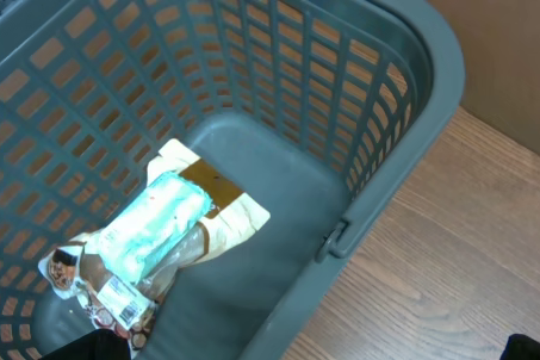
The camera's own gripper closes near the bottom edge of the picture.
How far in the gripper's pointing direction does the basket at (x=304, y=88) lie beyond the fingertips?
About 32.3 centimetres.

